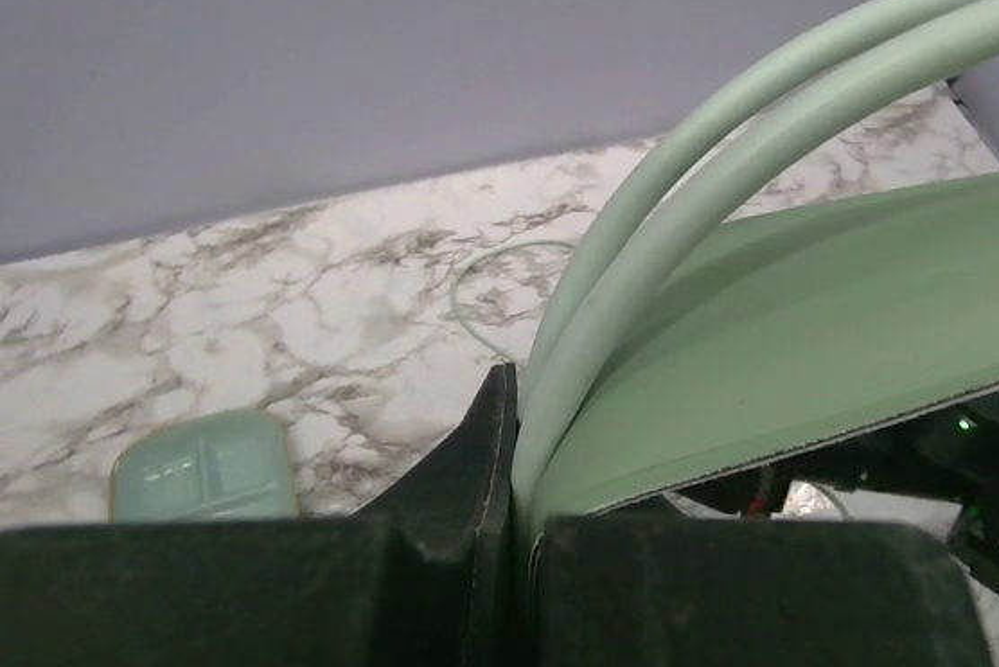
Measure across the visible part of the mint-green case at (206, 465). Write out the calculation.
Real span ≈ 13.3 cm
Endpoints: (114, 469), (288, 463)
Apparent span = √((288 − 114)² + (469 − 463)²) = 174 px
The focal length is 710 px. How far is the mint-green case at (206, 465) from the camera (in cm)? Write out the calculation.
Depth = focal length × real span ÷ apparent span = 710 × 13.3 ÷ 174 = 54.3 cm
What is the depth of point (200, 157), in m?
0.64
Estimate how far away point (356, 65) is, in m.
0.61
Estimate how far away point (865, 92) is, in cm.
7.5
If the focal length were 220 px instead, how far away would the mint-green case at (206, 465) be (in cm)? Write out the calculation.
Depth = focal length × real span ÷ apparent span = 220 × 13.3 ÷ 174 = 16.8 cm
